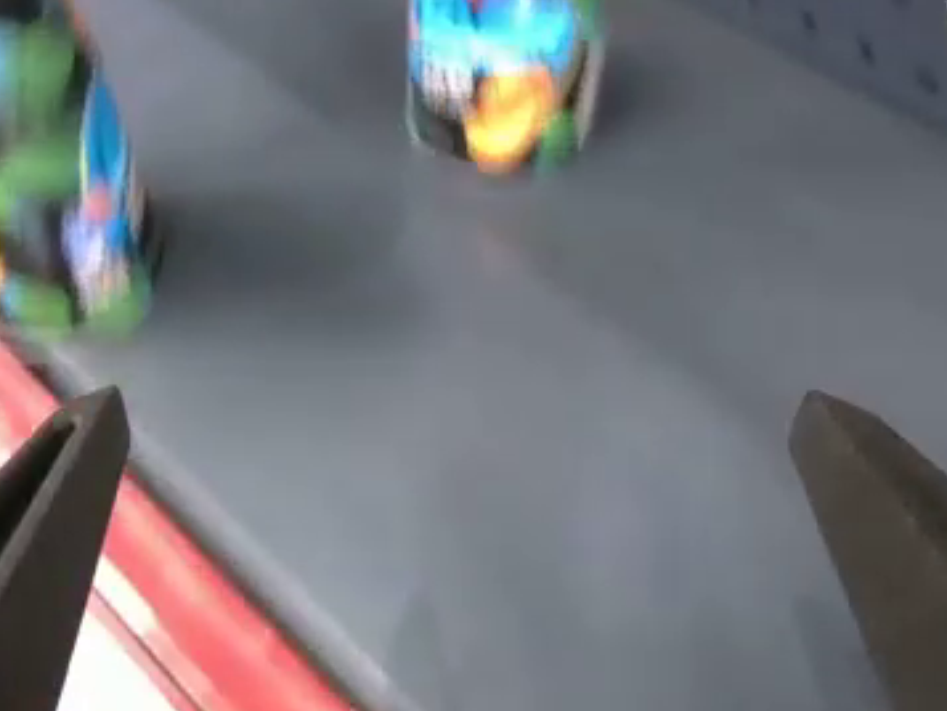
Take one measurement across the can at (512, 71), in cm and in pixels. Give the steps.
Actual size ≈ 6.0 cm
Endpoints: (409, 71), (600, 71)
Size in the image = 600 − 409 = 191 px
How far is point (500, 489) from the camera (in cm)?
23.9
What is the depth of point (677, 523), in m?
0.23
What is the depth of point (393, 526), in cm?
23.2
